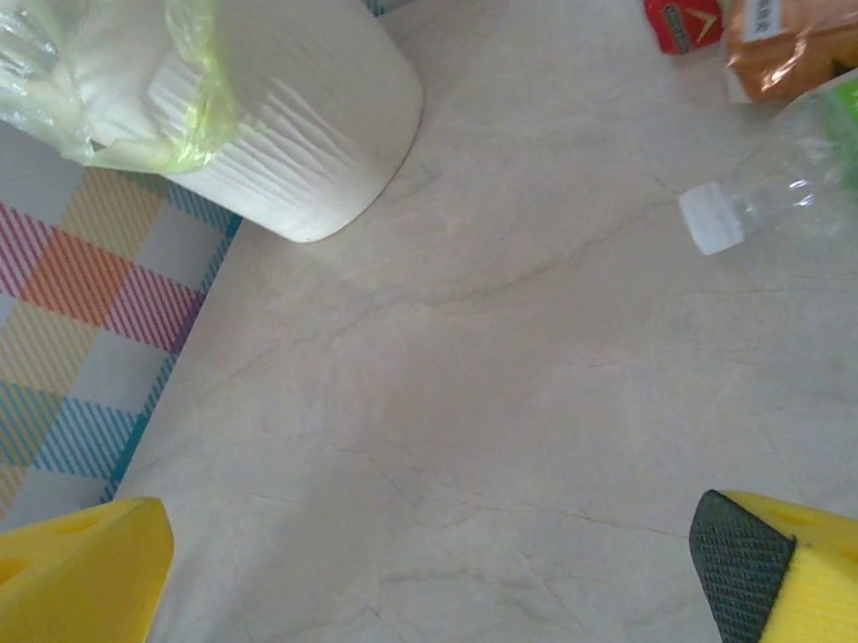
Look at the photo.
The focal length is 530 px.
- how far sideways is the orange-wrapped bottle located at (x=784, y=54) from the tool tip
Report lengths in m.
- Right: 0.161 meters
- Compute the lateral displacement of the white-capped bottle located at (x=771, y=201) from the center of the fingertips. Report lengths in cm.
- Right: 14.5 centimeters
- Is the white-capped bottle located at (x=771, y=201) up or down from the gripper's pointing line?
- Up
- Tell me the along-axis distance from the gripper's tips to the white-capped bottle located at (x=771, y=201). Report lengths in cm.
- 15.4 centimeters
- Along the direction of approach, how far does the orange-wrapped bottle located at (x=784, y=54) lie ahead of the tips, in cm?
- 19.9 centimeters
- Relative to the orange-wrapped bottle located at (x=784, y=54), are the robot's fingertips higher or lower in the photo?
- Lower
